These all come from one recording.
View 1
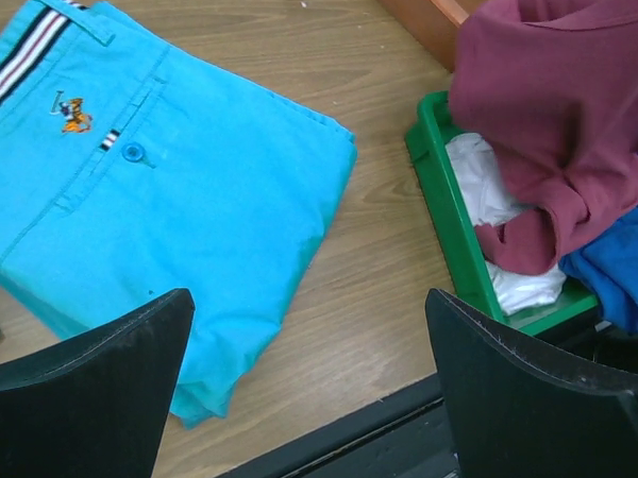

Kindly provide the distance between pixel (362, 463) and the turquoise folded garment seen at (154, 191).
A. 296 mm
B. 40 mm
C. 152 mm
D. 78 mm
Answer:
A.
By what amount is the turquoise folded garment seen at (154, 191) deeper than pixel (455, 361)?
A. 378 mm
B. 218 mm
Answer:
B.
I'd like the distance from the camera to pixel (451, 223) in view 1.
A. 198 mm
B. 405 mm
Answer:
B.
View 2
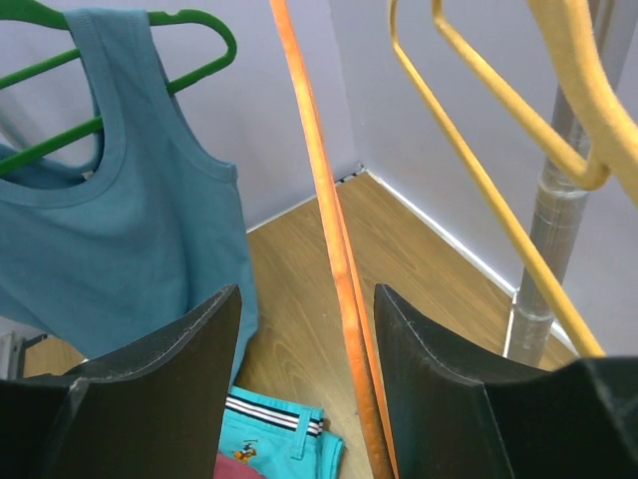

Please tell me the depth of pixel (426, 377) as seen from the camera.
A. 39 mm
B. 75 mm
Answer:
B.
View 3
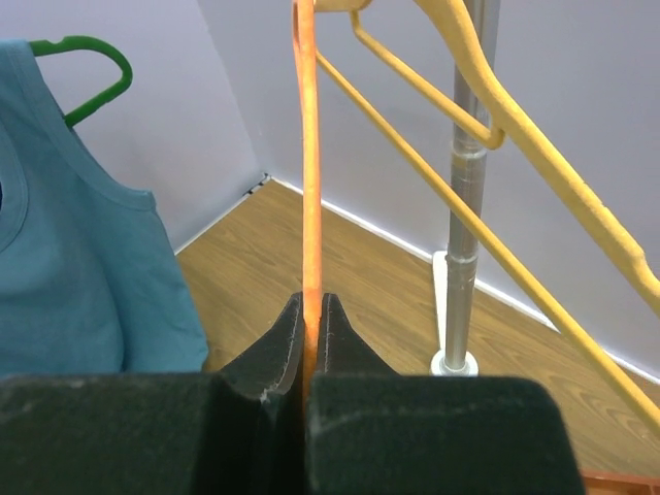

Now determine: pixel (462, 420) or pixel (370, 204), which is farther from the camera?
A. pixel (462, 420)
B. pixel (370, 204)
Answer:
B.
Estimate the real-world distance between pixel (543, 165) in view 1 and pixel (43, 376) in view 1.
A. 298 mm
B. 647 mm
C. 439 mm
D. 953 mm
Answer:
C.
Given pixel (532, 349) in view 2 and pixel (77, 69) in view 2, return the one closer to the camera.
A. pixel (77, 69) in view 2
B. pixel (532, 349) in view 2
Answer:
B.
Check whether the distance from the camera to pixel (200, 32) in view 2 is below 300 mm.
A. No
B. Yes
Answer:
A.
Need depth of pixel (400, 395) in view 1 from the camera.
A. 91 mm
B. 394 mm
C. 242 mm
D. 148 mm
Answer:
B.
